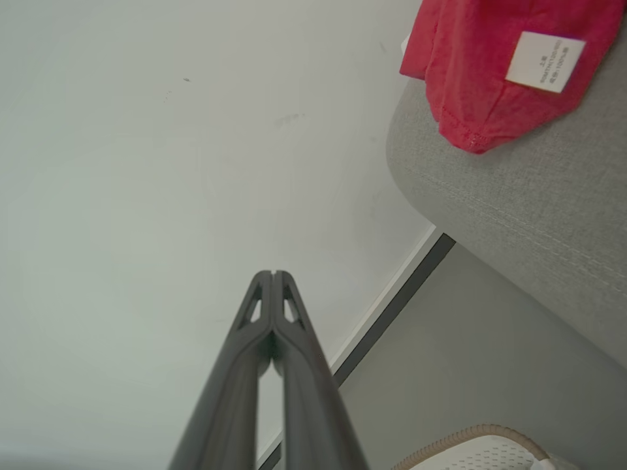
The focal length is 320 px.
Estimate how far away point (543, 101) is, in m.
0.176
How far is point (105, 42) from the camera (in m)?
0.458
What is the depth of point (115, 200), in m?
0.562
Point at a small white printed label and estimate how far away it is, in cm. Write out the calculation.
Location: (546, 54)
Edge pixels: (514, 53), (573, 67)
Size in pixels = sqrt((573 - 514)^2 + (67 - 53)^2) = 61 px
Real size ≈ 3.1 cm
Depth = focal length * real size / size in pixels = 320 * 3.1 / 61 = 16.3 cm
